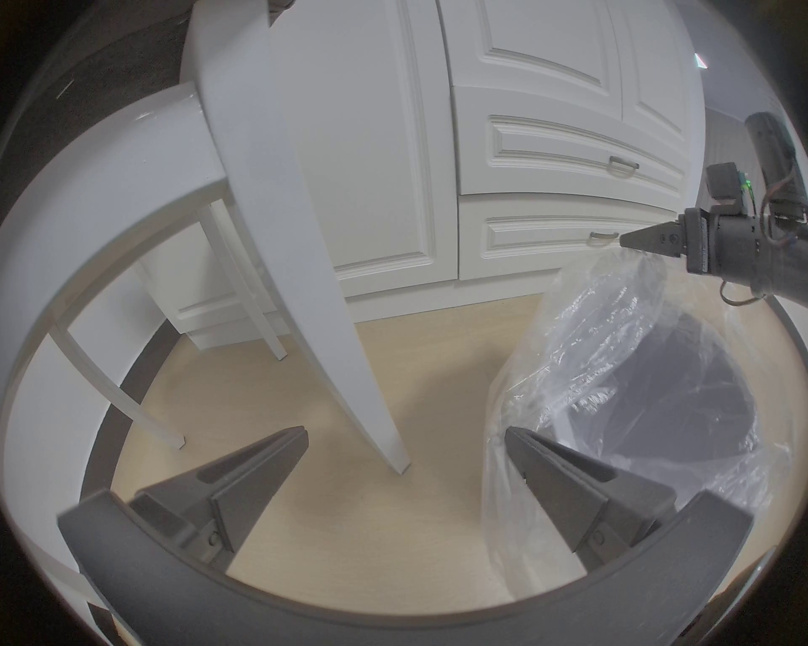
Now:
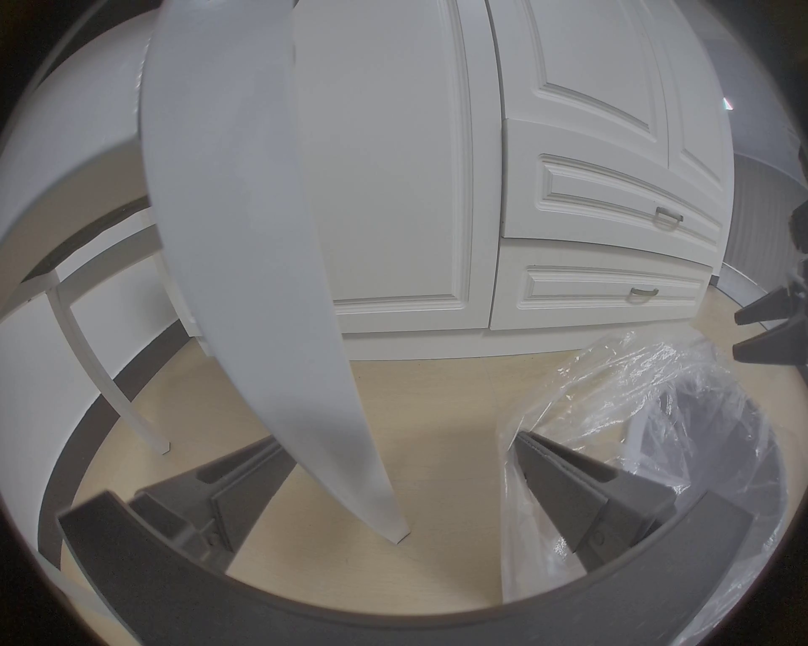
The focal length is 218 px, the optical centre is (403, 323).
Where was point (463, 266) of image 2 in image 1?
[427, 224]
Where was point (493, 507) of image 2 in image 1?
[480, 432]
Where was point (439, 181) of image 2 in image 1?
[396, 150]
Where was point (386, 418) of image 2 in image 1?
[377, 370]
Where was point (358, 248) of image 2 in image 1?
[329, 221]
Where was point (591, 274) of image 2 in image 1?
[549, 221]
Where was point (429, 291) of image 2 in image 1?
[399, 251]
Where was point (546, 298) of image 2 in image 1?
[508, 247]
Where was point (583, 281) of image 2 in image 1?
[542, 228]
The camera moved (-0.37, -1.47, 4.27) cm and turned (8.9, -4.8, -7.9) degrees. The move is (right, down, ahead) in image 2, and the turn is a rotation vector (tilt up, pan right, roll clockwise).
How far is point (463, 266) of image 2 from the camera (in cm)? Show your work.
Match in image 1: (427, 224)
Lens distortion: small
With the camera's turn undone = (427, 224) rotated by (-8.9, 4.8, 7.9) degrees = (455, 266)
Shift in x = 455 - 463 = -8 px, too small to triangulate
Depth ≈ 35.3 cm
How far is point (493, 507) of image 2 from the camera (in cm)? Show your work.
Match in image 1: (480, 432)
Lens distortion: too large to triangulate
Depth ≈ 22.1 cm
